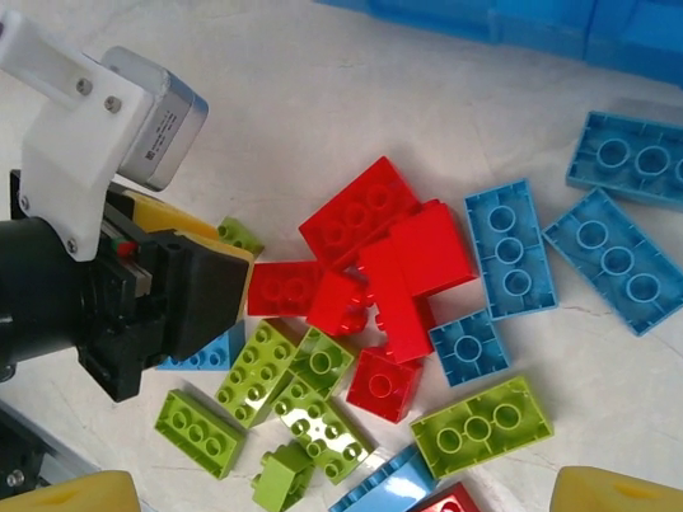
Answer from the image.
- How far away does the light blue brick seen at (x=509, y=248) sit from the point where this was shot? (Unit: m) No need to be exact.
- 0.24 m
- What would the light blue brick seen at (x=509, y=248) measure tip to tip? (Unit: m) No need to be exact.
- 0.06 m
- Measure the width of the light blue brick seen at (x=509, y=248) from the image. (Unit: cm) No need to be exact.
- 3 cm
